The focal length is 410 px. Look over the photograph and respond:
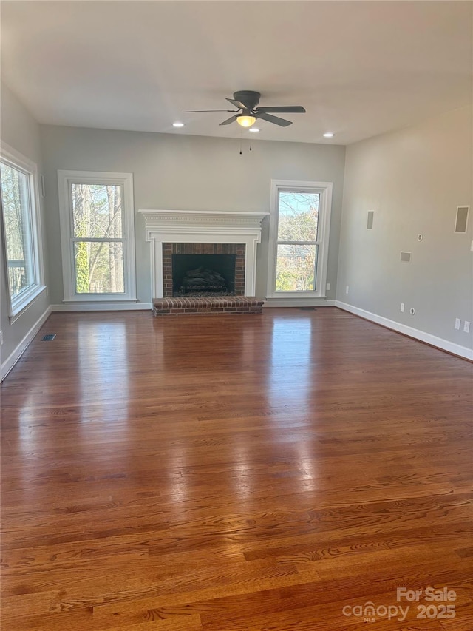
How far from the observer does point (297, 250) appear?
6953 millimetres

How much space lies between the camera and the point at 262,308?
6746 mm

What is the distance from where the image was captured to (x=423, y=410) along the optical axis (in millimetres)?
3186

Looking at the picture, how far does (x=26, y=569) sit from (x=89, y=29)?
3188mm

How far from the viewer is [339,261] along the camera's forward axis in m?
7.06

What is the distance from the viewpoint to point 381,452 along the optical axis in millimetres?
2582

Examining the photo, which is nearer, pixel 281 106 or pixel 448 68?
pixel 448 68

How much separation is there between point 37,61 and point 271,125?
2.90 m

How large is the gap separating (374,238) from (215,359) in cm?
330

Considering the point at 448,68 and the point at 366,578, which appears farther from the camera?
the point at 448,68

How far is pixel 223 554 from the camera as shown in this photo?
5.74 ft

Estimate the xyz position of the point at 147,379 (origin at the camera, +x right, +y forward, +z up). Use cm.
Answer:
(-80, 367, -57)

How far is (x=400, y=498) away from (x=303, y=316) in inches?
172

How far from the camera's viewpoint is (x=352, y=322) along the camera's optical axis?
609cm

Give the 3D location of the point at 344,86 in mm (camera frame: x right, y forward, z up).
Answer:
(995, 3797, 2119)

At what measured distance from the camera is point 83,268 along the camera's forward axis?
6.27 m

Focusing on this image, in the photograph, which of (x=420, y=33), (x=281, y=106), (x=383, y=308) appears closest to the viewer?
(x=420, y=33)

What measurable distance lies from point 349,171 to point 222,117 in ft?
8.47

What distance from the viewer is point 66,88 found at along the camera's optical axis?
4016 millimetres

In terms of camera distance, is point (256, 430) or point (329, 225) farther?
point (329, 225)

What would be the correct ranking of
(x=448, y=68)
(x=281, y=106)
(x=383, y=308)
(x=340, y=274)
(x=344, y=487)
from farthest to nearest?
(x=340, y=274) → (x=383, y=308) → (x=281, y=106) → (x=448, y=68) → (x=344, y=487)

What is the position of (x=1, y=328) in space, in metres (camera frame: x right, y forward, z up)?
(-2.06, 3.59, -0.12)

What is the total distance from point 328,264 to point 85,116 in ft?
14.1
